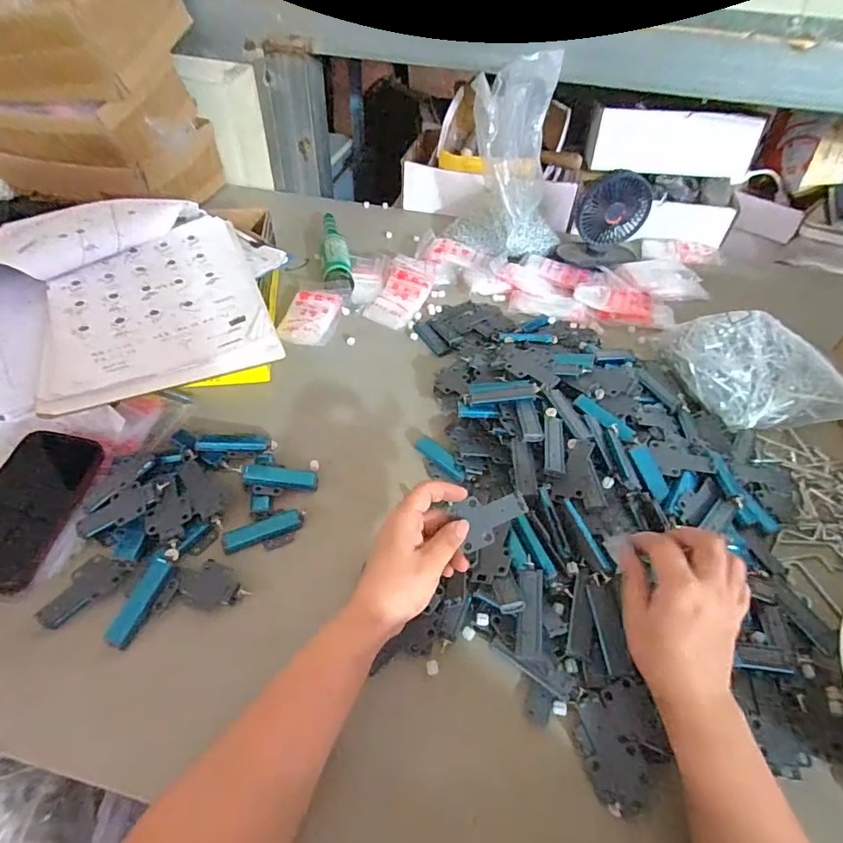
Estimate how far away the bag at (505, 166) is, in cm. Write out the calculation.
Opposite edges: (516, 57), (509, 257)
True size ≈ 33.8 cm
Size in pixels = √((516 - 509)² + (257 - 57)²) = 200 px
Focal length ≈ 480 px
Depth = focal length · true size / size in pixels = 480 · 33.8 / 200 = 81.1 cm
